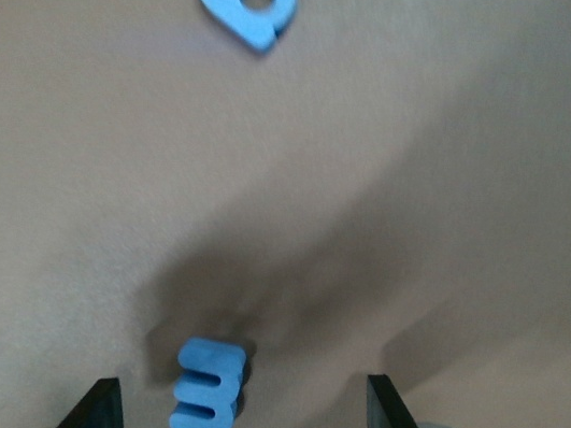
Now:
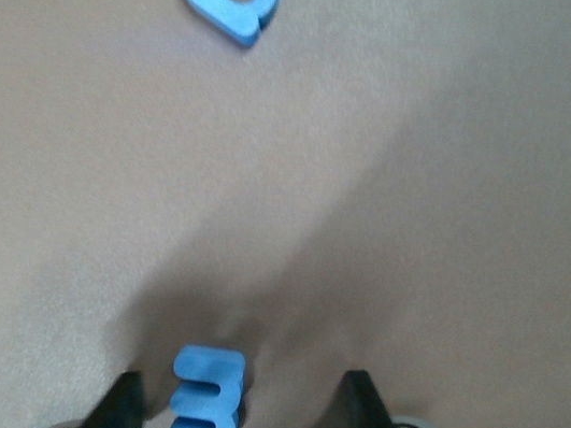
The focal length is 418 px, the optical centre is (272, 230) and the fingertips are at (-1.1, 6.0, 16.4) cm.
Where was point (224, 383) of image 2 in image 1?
[225, 375]
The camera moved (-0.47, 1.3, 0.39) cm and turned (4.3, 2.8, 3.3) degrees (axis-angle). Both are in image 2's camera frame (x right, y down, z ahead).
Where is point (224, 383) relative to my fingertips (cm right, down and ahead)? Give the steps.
In image 1: (225, 375)
Lens distortion: small
Without the rotation = (225, 375) rotated by (-4.3, -2.8, -3.3) degrees = (212, 415)
Parallax in y = 415 − 383 = 32 px
Pixels from centre = 415 − 230 = 185 px
Depth = (focal length × move down − pixels from centre × move ahead) / parallax = (418 × 1.3 − 185 × 0.39) / 32 = (543.4 − 72.15) / 32 = 471.25 / 32 = 14.7 cm
Right of the camera = (x − centre x) × depth / focal length = (224 − 272) × 14.7 / 418 = -1.7 cm
Down from the camera = (y − centre y) × depth / focal length = (383 − 230) × 14.7 / 418 = 5.4 cm
From the fingertips = (right, down, depth) − fingertips = (-1.7, 5.4, 14.7) − (-1.1, 6.0, 16.4) = (-0.6, -0.6, -1.7) cm
Between the fingers? yes
